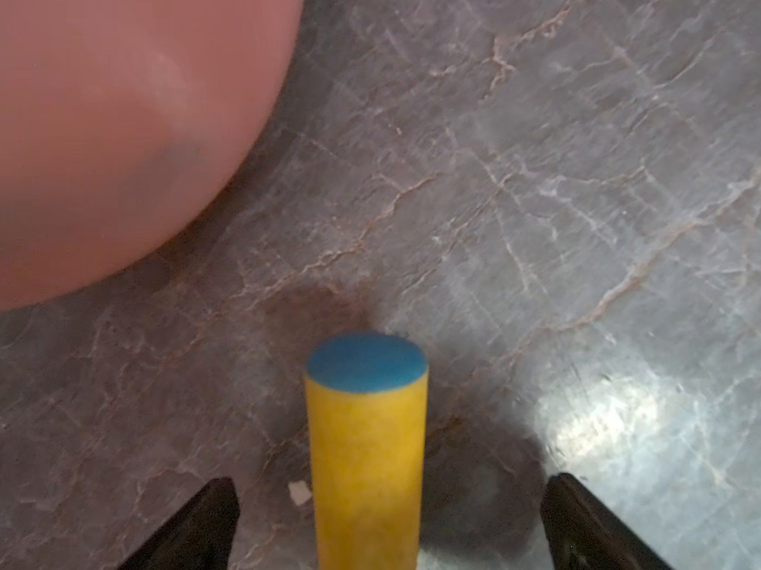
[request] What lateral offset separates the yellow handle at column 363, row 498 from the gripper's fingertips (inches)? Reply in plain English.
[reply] 0.2 inches to the left to line up with the yellow handle at column 363, row 498.
